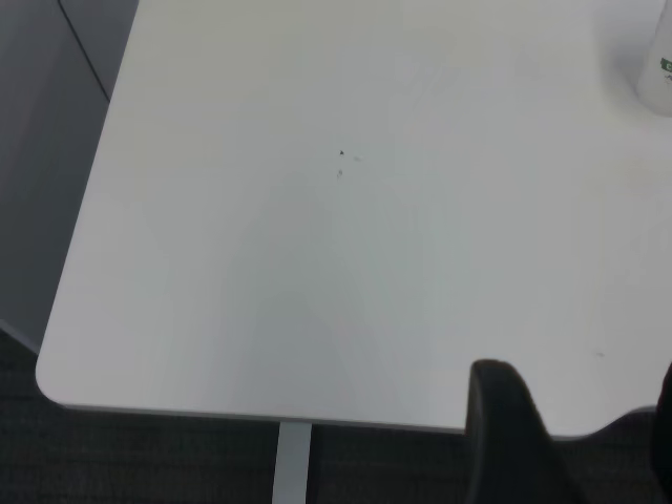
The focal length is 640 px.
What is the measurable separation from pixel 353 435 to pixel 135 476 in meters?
0.44

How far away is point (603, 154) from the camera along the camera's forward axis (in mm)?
554

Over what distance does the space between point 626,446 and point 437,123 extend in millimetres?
960

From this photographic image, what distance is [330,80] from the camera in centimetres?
59.8

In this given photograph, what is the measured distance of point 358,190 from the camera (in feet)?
1.77

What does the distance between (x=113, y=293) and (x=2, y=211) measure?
1.735 feet

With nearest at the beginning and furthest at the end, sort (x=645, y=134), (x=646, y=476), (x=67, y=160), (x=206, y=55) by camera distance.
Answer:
(x=645, y=134)
(x=206, y=55)
(x=67, y=160)
(x=646, y=476)

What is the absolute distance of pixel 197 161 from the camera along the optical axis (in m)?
0.56

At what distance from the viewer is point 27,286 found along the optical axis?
3.340 feet

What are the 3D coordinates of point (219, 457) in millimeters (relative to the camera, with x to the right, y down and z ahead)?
(-246, 395, 1292)

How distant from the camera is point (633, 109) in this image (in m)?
0.57

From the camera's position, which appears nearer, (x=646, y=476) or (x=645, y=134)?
(x=645, y=134)

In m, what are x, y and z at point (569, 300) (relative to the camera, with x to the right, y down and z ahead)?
(0.172, 0.031, 0.492)

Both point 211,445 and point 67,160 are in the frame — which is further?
point 211,445

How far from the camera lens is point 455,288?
19.59 inches

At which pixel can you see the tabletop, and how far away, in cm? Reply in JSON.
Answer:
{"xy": [261, 263], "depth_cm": 51.0}

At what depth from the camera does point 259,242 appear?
1.703 feet

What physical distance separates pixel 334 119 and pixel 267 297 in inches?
7.18
